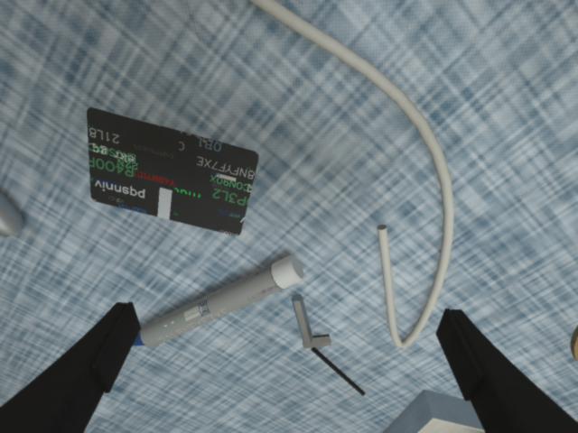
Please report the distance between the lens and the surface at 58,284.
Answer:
22.2 cm.
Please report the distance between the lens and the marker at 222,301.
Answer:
20.3 cm.
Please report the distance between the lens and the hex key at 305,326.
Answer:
22.3 cm.
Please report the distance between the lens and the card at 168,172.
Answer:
17.5 cm.
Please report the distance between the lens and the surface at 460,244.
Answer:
19.1 cm.
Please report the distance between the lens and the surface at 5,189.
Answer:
18.6 cm.
